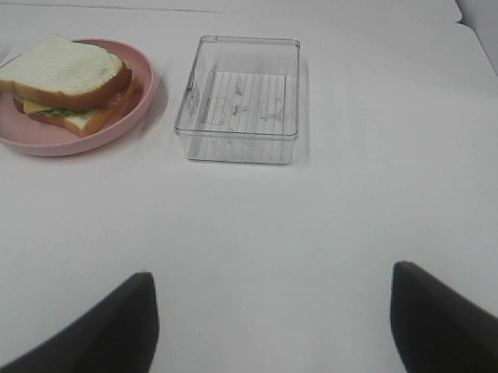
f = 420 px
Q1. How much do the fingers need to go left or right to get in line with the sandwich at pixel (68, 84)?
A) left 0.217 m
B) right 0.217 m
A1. A

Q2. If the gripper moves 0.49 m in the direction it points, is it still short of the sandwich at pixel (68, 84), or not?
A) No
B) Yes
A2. A

